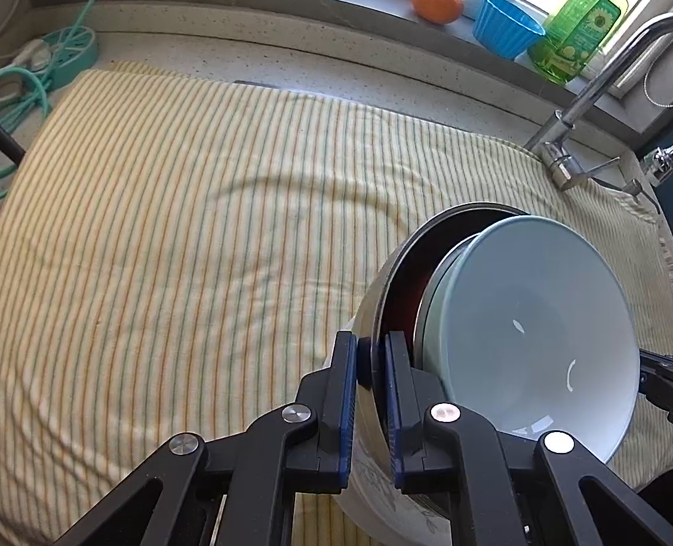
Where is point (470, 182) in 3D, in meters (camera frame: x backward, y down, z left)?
(-0.358, -0.094, -0.139)

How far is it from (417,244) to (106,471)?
229mm

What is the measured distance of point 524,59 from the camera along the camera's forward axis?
459mm

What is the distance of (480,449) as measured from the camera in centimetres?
6.5

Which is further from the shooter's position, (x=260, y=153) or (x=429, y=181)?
(x=429, y=181)

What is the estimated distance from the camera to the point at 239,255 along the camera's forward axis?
25.9 centimetres

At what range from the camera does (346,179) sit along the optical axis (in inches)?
12.08

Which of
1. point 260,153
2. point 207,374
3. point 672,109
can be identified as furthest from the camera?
point 672,109

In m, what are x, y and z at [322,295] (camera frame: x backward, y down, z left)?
(-0.265, 0.016, 0.010)

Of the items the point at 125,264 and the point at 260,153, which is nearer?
the point at 125,264

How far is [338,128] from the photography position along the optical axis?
0.34 m

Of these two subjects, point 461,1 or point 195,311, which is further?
point 461,1

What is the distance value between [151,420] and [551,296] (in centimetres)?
23.2

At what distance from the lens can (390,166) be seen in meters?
0.33

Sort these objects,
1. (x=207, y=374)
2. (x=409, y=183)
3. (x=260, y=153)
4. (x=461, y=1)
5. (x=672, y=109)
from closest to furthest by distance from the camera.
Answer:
(x=207, y=374) < (x=260, y=153) < (x=409, y=183) < (x=461, y=1) < (x=672, y=109)

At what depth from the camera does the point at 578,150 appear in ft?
1.78

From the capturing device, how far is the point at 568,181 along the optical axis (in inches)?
15.00

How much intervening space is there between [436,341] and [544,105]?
583mm

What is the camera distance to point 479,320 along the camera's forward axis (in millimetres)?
125

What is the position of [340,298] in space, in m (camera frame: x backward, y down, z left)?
(-0.267, 0.019, -0.002)

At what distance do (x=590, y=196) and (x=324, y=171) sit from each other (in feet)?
1.30

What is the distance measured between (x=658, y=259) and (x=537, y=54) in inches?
15.54

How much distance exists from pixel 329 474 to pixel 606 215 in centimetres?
53.7
